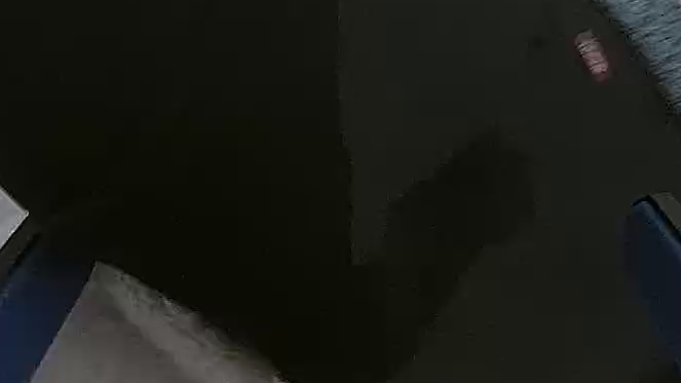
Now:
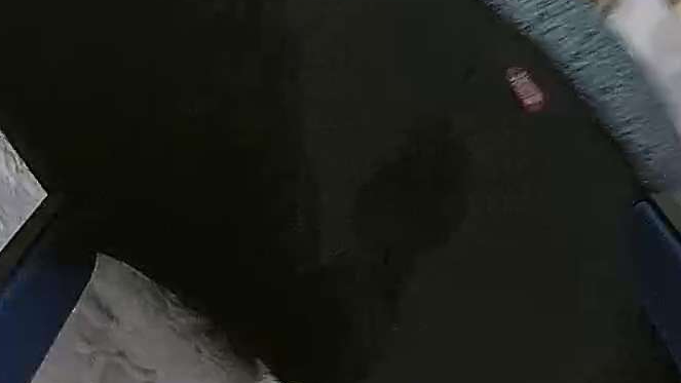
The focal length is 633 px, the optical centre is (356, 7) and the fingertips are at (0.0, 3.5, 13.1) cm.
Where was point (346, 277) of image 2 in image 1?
[391, 268]
